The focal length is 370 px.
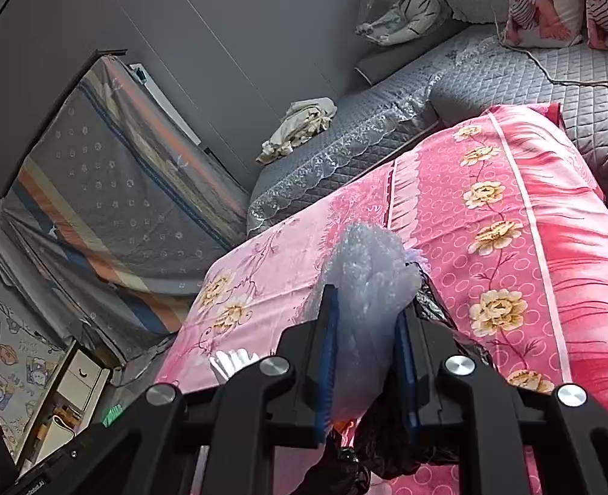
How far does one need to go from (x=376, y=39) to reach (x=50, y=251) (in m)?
2.653

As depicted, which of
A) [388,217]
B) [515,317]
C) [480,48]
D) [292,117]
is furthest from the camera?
[292,117]

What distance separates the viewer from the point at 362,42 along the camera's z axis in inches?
81.97

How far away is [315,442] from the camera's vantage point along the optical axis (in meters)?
0.071

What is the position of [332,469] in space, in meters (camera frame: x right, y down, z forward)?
(0.012, 0.150, 0.218)

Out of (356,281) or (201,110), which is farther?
(201,110)

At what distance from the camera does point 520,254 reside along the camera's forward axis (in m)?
0.289

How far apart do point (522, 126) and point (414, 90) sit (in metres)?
1.089

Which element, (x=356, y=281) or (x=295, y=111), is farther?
(x=295, y=111)

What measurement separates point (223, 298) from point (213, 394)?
639 millimetres

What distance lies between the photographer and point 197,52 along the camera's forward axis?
7.041 feet

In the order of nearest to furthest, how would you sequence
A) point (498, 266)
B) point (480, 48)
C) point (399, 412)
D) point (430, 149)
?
point (399, 412)
point (498, 266)
point (430, 149)
point (480, 48)

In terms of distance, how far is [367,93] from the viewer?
1899mm

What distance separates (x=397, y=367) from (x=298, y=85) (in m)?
2.401

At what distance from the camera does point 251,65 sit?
219.1 centimetres

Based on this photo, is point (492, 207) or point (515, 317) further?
point (492, 207)

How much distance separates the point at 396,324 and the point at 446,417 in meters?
0.039

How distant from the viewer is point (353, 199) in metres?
0.604

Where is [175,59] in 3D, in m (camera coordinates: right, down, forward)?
(-0.913, -1.213, 2.166)

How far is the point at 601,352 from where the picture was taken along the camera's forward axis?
185mm

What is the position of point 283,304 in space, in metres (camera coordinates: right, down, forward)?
(-0.031, 0.082, 0.537)

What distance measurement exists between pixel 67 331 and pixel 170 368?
2748 mm

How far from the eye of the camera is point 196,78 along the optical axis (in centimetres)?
223.5
